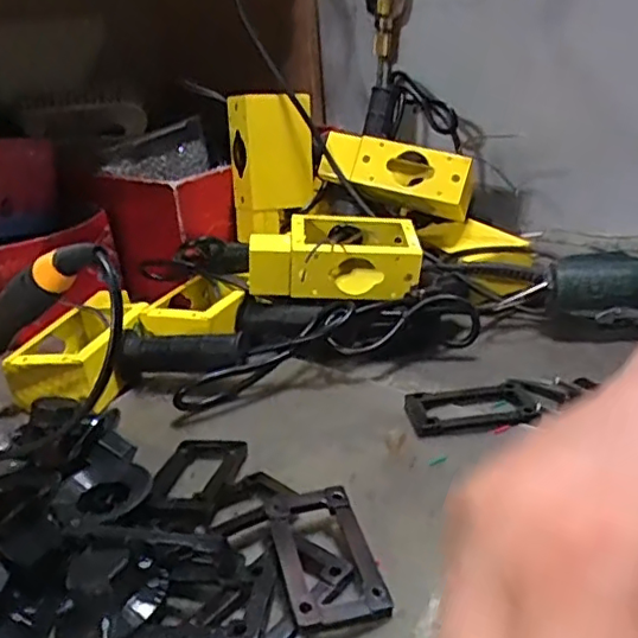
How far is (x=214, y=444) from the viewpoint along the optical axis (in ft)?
1.32

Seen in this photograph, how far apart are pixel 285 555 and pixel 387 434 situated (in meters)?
0.12

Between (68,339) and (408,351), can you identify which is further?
(68,339)

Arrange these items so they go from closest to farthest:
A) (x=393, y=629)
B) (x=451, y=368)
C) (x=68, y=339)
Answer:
(x=393, y=629) → (x=451, y=368) → (x=68, y=339)

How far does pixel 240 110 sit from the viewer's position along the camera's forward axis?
579 mm

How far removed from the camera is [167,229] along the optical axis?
58.2cm

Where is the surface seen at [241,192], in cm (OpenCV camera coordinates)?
(-6.9, -11.3, 60.3)

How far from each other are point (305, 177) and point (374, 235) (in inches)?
4.01

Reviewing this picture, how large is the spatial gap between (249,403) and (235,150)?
25.6 cm

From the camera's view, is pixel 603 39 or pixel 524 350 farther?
pixel 603 39

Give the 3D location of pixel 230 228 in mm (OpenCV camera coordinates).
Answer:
(-81, -83, 622)

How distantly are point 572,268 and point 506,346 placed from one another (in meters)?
0.08

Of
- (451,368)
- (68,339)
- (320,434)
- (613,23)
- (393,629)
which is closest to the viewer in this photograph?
(393,629)

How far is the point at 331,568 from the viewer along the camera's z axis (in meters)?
0.30

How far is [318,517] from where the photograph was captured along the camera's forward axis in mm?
333

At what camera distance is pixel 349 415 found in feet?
1.39

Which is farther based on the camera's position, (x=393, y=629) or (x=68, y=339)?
(x=68, y=339)

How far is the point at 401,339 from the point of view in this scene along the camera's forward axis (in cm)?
48.0

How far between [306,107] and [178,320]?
226 millimetres

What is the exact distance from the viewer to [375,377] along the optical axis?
469mm

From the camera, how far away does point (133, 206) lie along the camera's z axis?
60.1 centimetres

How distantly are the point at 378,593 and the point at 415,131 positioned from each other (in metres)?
0.52

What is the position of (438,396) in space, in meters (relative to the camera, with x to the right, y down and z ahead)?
(0.075, 0.049, 0.427)
